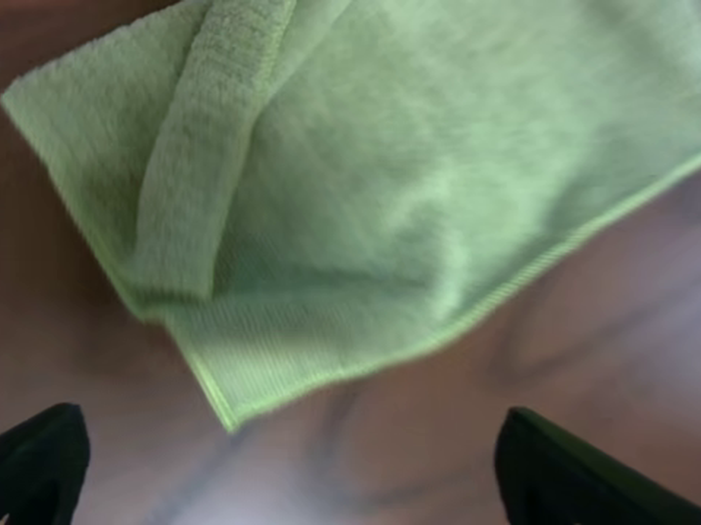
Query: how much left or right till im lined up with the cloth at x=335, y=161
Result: right: 0.021 meters
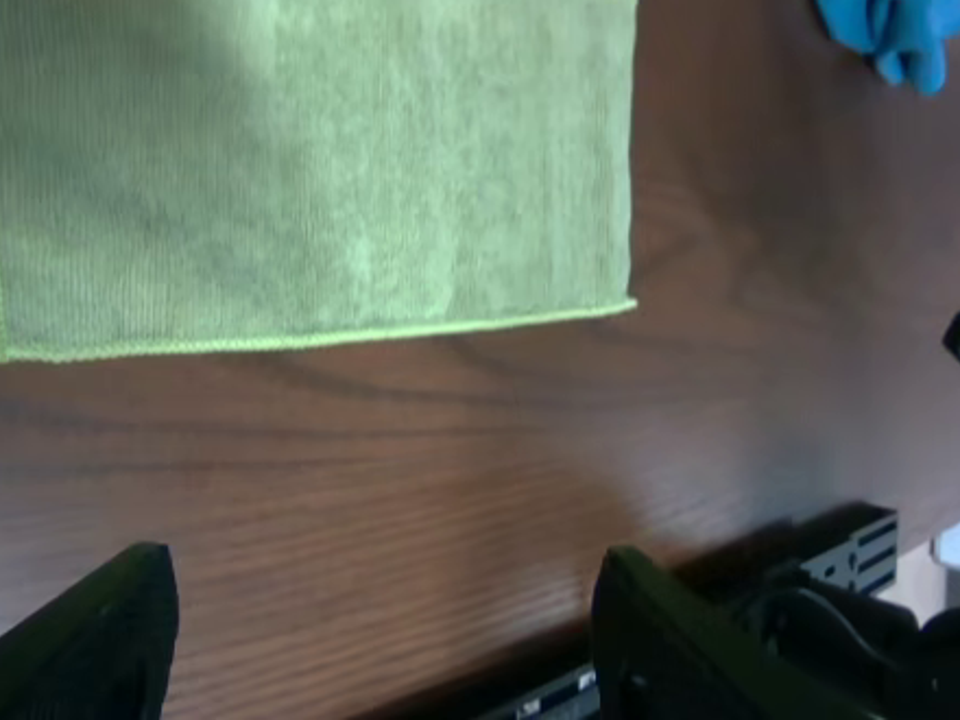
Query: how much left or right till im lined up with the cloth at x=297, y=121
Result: left: 0.029 meters
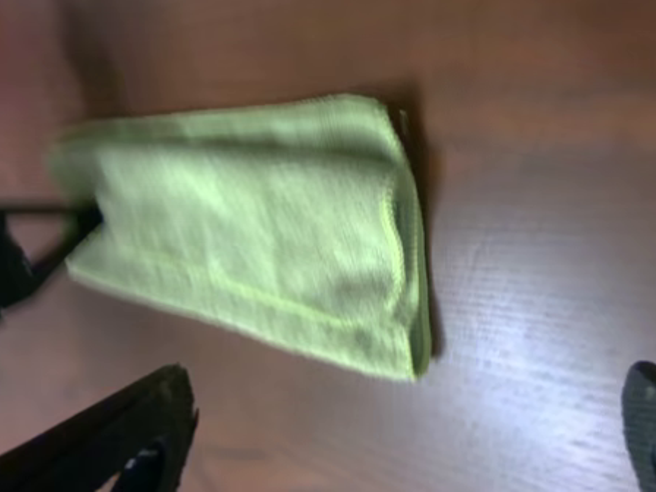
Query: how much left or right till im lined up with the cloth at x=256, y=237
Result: left: 0.074 meters
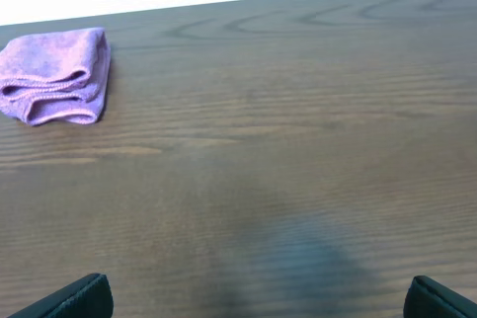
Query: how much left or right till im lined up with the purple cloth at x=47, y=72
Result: left: 0.215 meters
